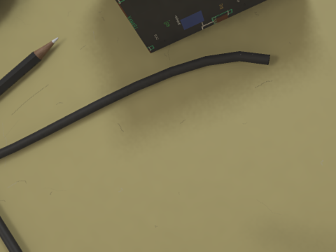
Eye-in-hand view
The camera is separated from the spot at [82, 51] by twenty-seven centimetres.
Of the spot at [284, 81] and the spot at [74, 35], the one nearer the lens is the spot at [284, 81].
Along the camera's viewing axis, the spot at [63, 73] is twenty-seven centimetres out.
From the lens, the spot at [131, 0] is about twenty centimetres away.
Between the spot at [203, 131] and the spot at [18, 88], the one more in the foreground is the spot at [203, 131].
